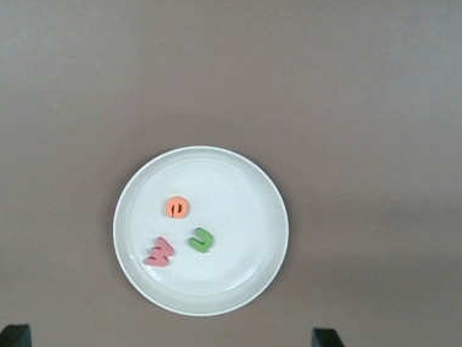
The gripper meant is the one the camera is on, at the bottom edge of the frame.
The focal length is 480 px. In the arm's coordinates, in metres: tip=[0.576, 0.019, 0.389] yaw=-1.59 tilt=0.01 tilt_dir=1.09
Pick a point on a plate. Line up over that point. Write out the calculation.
Plate: pixel (199, 203)
Going straight down, the gripper lands at: (196, 179)
Error right in the image ~ 0.004 m
Error up in the image ~ -0.028 m
Image right, in the arm's axes = (cos(yaw), sin(yaw)) = (cos(-1.59), sin(-1.59)) = (-0.019, -1.000)
Image up, in the arm's axes = (-sin(yaw), cos(yaw)) = (1.000, -0.019)
Move = error right * image right + error up * image up = 0.004 * (-0.019, -1.000) + (-0.028) * (1.000, -0.019) = (-0.028, -0.003) m
New position = tip + move = (0.576, 0.019) + (-0.028, -0.003) = (0.548, 0.016) m
Distance to move = sqrt((-0.028)**2 + (-0.003)**2) = 0.028 m
Lined up before moving (within 0.02 m)? 0.028 >= 0.02, so no
